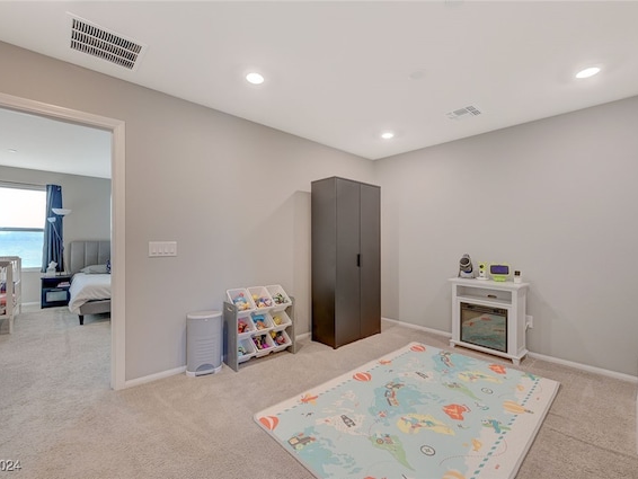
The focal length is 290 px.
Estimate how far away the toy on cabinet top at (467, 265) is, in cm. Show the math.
Edges: (466, 253), (466, 278)
Real span ≈ 30.2 cm
Span in pixels = 278 − 253 = 25 px
Distance = focal length × real span ÷ span in pixels = 290 × 30.2 ÷ 25 = 350.3 cm
